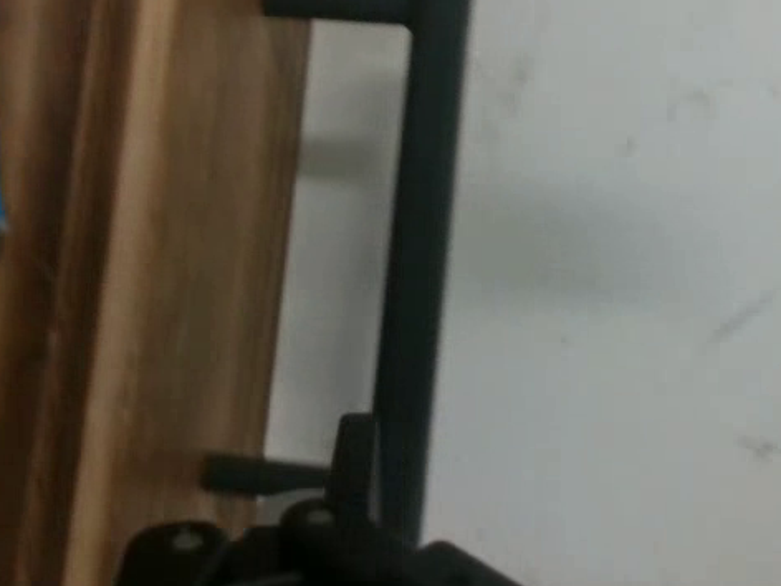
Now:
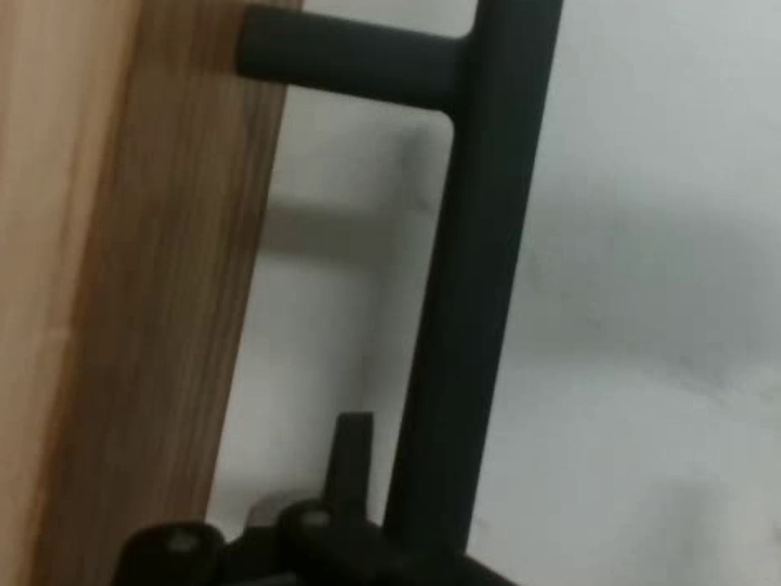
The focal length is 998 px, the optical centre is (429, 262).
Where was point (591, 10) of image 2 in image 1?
out of view
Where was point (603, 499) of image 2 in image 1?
out of view
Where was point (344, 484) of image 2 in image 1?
on the gripper
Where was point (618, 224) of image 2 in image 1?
out of view
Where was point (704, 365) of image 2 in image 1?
out of view
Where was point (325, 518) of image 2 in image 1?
on the gripper
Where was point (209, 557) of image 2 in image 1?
on the gripper
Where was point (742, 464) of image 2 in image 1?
out of view
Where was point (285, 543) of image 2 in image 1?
on the gripper
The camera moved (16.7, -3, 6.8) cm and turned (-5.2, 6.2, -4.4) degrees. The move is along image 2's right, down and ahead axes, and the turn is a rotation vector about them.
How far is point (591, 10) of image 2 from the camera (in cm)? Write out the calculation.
In image 1: out of view, so can't triangulate
Depth ≈ 25.5 cm
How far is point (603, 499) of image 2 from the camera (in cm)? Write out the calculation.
In image 1: out of view, so can't triangulate
Depth ≈ 24.7 cm
